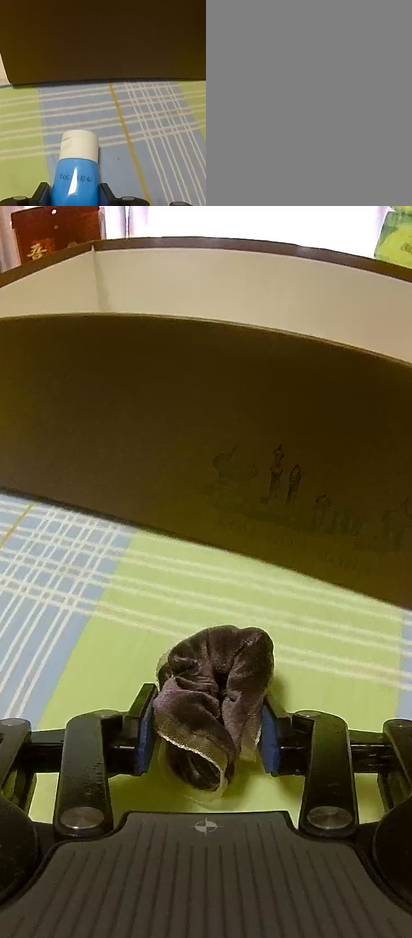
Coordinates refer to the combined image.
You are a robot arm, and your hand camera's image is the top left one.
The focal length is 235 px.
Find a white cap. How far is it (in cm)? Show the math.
Location: (80, 145)
Edges: (61, 143), (98, 147)
Span in pixels = sqrt((98 - 61)^2 + (147 - 143)^2) = 37 px
Physical span ≈ 2.5 cm
Distance from the camera = focal length * physical span / span in pixels = 235 * 2.5 / 37 = 15.9 cm
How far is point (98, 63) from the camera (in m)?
0.200
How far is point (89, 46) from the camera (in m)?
0.179
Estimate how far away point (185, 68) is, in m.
0.213
